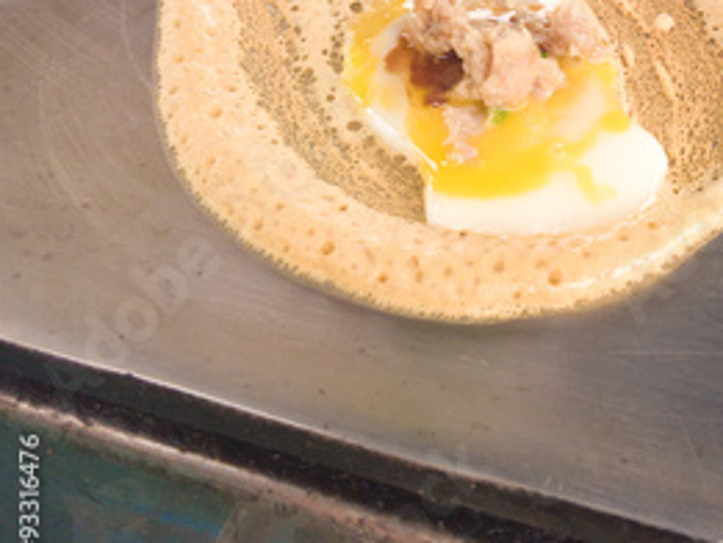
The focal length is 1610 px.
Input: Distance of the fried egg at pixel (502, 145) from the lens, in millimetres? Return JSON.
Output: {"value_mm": 436}
